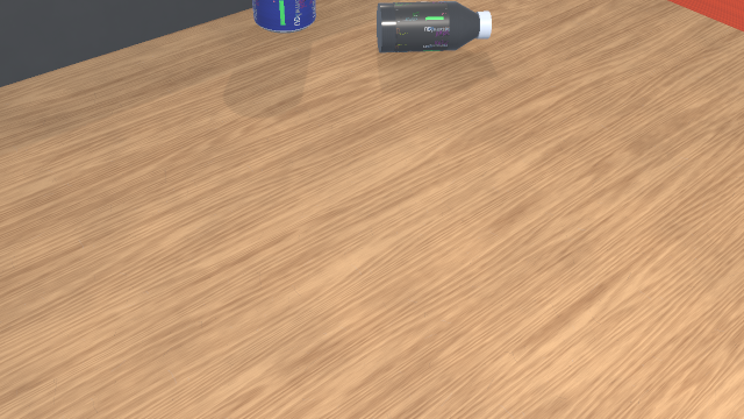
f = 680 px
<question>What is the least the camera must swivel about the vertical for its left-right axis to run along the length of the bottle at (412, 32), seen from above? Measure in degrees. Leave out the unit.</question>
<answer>6</answer>
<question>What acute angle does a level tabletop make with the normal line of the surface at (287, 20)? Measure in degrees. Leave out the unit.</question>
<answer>0</answer>
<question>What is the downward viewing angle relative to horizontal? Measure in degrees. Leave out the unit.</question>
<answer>43</answer>
